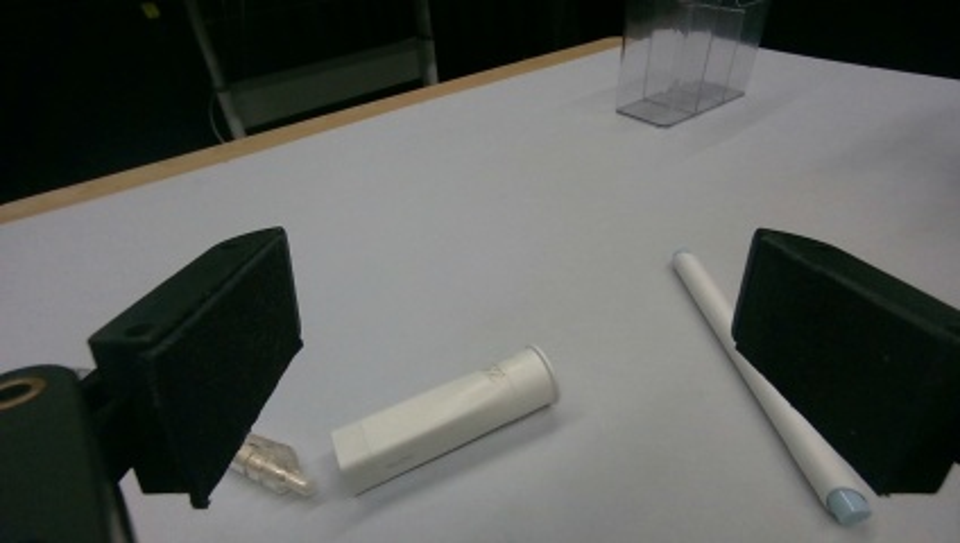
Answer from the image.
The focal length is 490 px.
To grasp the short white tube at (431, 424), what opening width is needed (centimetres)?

Around 2.2 centimetres, I'd say.

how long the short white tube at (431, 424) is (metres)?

About 0.086 metres, I think.

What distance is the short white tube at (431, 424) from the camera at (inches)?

I'd say 7.3 inches.

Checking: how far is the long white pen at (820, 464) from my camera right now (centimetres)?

It's about 17.2 centimetres away.

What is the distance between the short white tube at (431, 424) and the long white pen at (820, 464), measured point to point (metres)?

They're about 0.140 metres apart.

